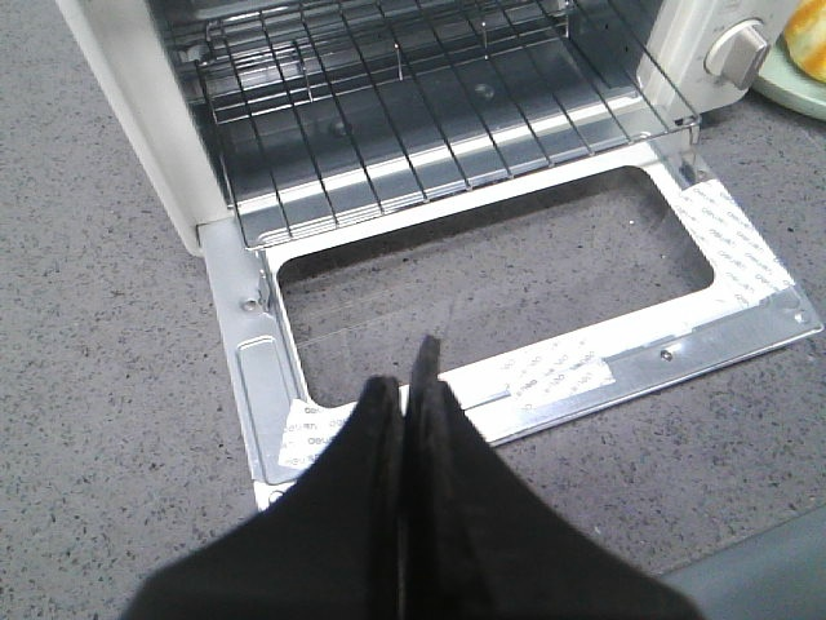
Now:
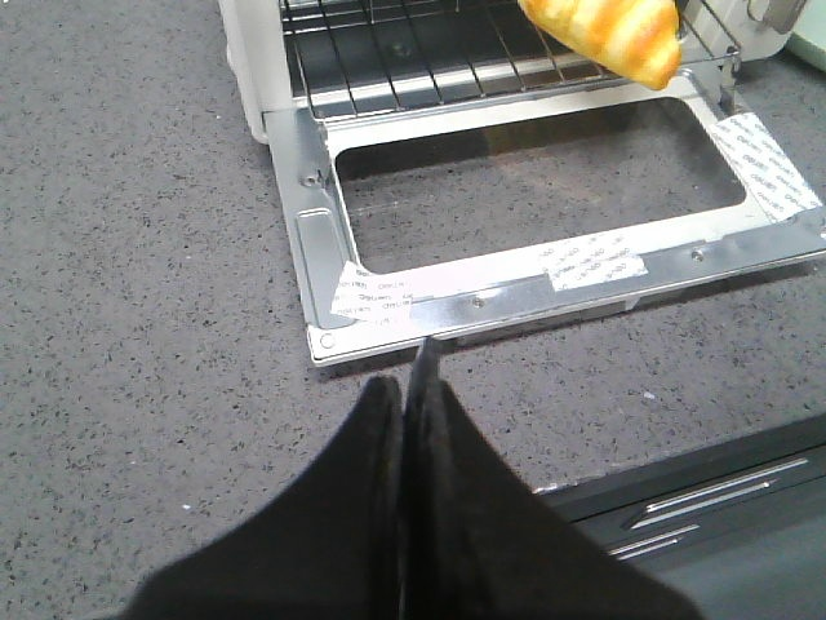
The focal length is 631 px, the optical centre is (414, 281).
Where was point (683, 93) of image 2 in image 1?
[642, 160]
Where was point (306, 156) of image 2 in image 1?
[245, 275]
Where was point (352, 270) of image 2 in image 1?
[300, 409]
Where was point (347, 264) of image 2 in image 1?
[294, 402]
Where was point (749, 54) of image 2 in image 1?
[709, 106]
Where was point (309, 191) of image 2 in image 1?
[249, 317]
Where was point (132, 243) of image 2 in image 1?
[70, 378]
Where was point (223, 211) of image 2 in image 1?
[166, 329]
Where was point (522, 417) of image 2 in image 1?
hidden
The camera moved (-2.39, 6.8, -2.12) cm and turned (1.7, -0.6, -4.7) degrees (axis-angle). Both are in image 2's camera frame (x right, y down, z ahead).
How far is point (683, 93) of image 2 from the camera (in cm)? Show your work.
Match in image 1: (642, 160)
Lens distortion: small
Corrected for the turn = (642, 160) rotated by (-1.7, 0.6, 4.7) degrees = (657, 198)
Disparity in y = 198 − 93 = 105 px
Pixels from centre = 198 − 281 = -83 px
Depth = (focal length × move down − pixels from centre × move ahead) ÷ disparity = (631 × 6.8 − (-83) × (-2.12)) ÷ 105 = (4290.8 − 175.96) ÷ 105 = 4114.84 ÷ 105 = 39.2 cm
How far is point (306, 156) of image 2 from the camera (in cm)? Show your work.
Match in image 1: (245, 275)
Lens distortion: small
Corrected for the turn = (245, 275) rotated by (-1.7, 0.6, 4.7) degrees = (252, 280)
Disparity in y = 280 − 156 = 124 px
Pixels from centre = 280 − 281 = -1 px
Depth = (focal length × move down − pixels from centre × move ahead) ÷ disparity = (631 × 6.8 − (-1) × (-2.12)) ÷ 124 = (4290.8 − 2.12) ÷ 124 = 4288.68 ÷ 124 = 34.6 cm
